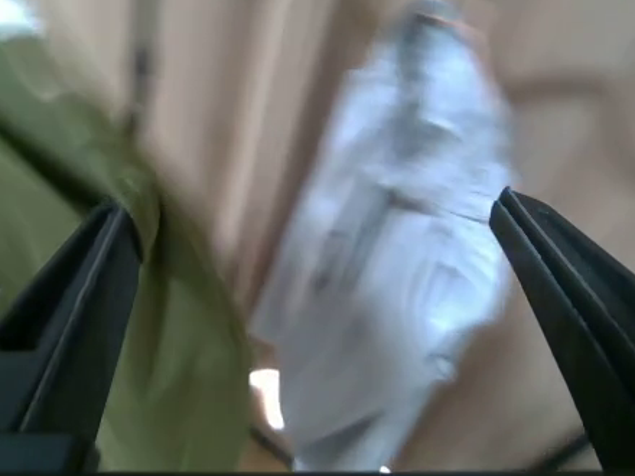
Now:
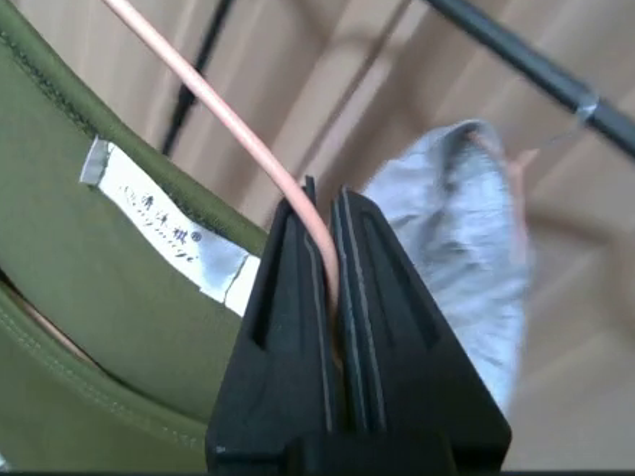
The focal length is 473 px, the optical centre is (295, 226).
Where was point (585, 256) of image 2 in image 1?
[579, 112]
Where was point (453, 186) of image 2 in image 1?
[417, 71]
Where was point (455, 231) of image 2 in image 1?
[428, 114]
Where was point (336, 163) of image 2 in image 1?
[307, 96]
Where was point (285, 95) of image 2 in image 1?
[242, 48]
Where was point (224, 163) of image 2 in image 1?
[205, 136]
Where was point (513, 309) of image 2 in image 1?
[494, 162]
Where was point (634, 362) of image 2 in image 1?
out of view
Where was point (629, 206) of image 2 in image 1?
[612, 43]
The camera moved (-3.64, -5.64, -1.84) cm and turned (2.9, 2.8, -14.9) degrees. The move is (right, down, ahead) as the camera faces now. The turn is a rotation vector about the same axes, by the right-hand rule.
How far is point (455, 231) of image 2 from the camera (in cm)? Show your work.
In image 1: (428, 114)
Lens distortion: small
Without the rotation = (428, 114) rotated by (-2.9, -2.8, 14.9) degrees = (423, 174)
Shift in y = 174 - 231 = -57 px
Pixels from centre = 174 - 226 = -52 px
Depth = (focal length × move down - pixels from centre × move ahead) / shift = (473 × (-5.64) - (-52) × (-1.84)) / (-57) = (-2667.72 - 95.68) / (-57) = -2763.4 / (-57) = 48.5 cm
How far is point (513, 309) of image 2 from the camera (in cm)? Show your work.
In image 1: (494, 162)
Lens distortion: small
Without the rotation = (494, 162) rotated by (-2.9, -2.8, 14.9) degrees = (473, 236)
Shift in y = 236 - 309 = -73 px
Pixels from centre = 236 - 226 = 10 px
Depth = (focal length × move down - pixels from centre × move ahead) / shift = (473 × (-5.64) - 10 × (-1.84)) / (-73) = (-2667.72 - (-18.4)) / (-73) = -2649.32 / (-73) = 36.3 cm
